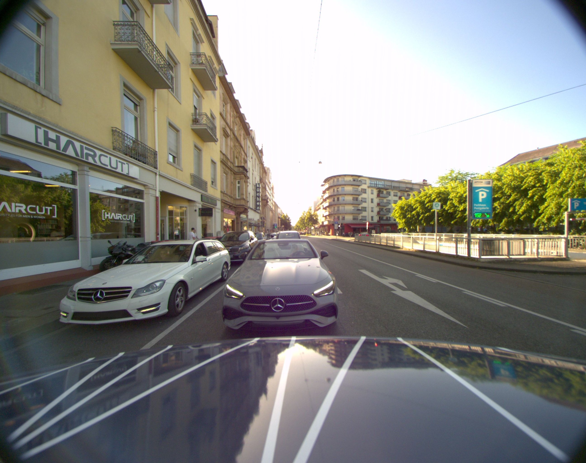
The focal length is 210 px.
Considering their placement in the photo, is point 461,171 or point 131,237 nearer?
point 131,237

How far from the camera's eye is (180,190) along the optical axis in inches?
487

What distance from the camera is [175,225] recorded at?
15.6 m

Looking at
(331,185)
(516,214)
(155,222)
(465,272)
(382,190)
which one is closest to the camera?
(465,272)

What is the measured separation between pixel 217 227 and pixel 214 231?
0.46m

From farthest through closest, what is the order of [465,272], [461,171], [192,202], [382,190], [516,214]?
[382,190] > [461,171] > [516,214] > [192,202] > [465,272]

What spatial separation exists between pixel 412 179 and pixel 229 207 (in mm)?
78373

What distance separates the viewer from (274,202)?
78711mm

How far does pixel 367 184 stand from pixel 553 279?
199 feet

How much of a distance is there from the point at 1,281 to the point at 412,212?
119 ft

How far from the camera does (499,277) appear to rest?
24.8ft

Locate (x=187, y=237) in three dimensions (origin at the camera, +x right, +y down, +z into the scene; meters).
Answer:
(-7.45, 0.25, 14.35)

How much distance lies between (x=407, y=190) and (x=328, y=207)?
27485 mm

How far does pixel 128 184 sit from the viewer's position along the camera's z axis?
28.5ft

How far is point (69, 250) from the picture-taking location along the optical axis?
6.40 meters

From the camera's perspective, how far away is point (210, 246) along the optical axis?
6367 millimetres

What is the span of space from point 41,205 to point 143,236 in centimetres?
519

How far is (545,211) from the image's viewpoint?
1493 cm

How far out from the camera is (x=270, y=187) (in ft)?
203

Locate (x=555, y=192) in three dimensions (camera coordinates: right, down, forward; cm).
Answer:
(1868, -294, 1472)

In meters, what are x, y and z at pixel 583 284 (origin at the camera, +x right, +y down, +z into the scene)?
(9.02, 1.57, 6.41)

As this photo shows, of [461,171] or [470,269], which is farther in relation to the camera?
[461,171]
